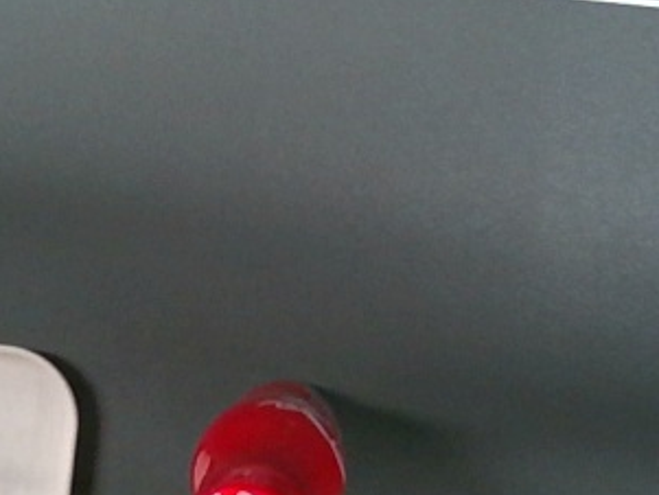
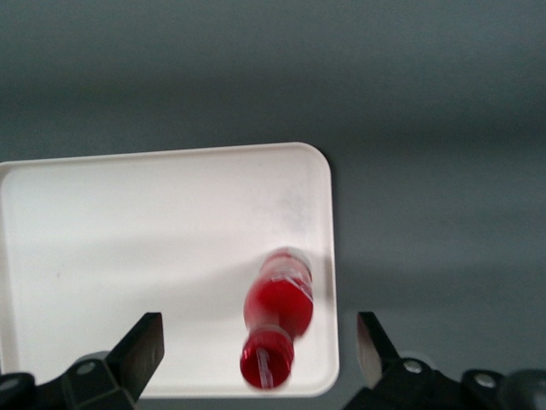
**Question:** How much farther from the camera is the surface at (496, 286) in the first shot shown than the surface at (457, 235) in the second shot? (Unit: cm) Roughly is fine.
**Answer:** 5 cm

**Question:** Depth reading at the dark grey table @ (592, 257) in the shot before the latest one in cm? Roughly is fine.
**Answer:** 39 cm

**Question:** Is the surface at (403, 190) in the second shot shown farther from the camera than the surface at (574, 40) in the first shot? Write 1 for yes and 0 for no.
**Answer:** 0

